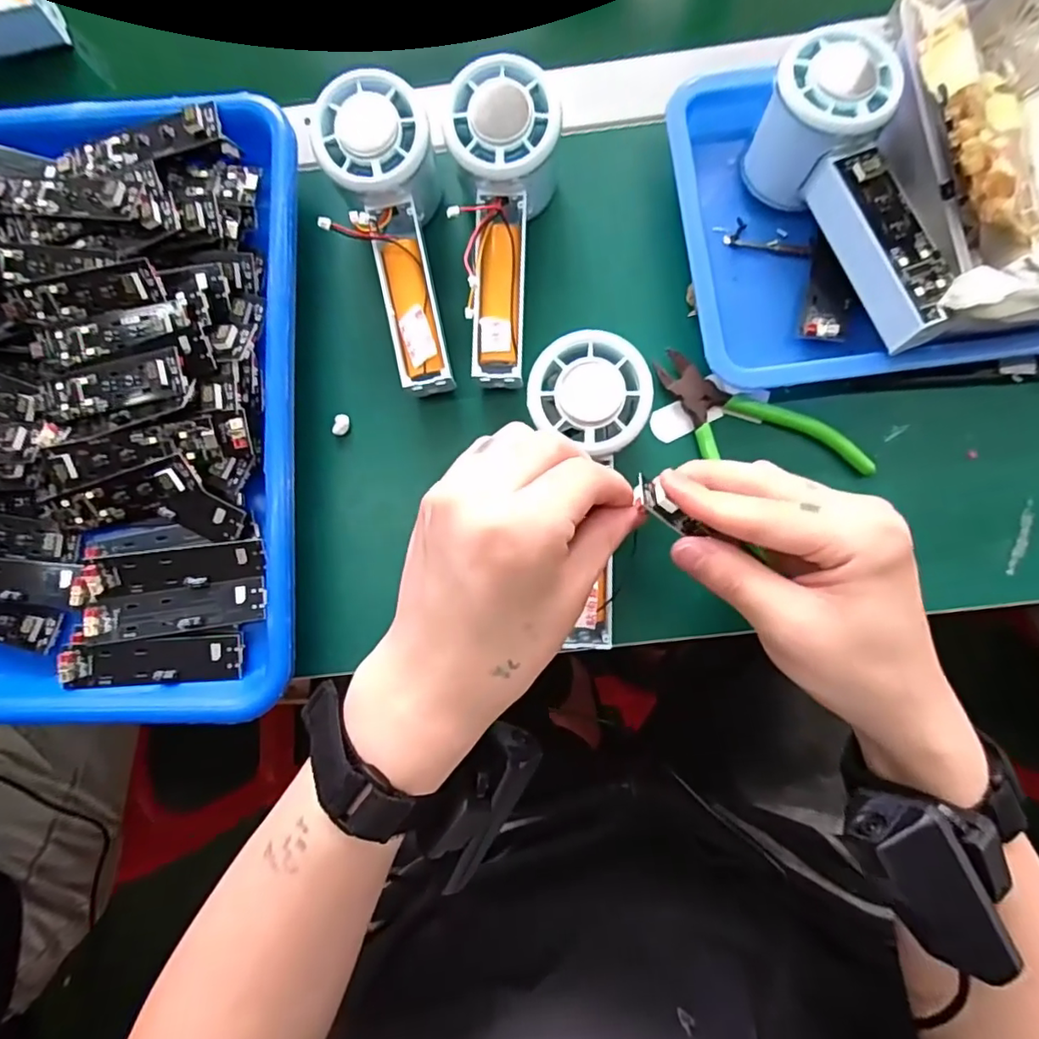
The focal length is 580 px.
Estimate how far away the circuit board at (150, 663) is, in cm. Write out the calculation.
Opposite edges: (56, 667), (245, 654)
Real size ≈ 10.0 cm
Apparent size = √((245 − 56)² + (667 − 654)²) = 189 px
Depth = focal length × real size ÷ apparent size = 580 × 10.0 ÷ 189 = 30.7 cm
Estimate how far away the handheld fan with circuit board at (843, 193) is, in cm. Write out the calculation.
Opposite edges: (815, 31), (893, 354)
Real size ≈ 16.8 cm
Apparent size = √((893 − 815)² + (354 − 31)²) = 332 px
Depth = focal length × real size ÷ apparent size = 580 × 16.8 ÷ 332 = 29.3 cm
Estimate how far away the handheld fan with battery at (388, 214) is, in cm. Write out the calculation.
Opposite edges: (371, 67), (402, 388)
Real size ≈ 17.5 cm
Apparent size = √((402 − 371)² + (388 − 67)²) = 322 px
Depth = focal length × real size ÷ apparent size = 580 × 17.5 ÷ 322 = 31.5 cm
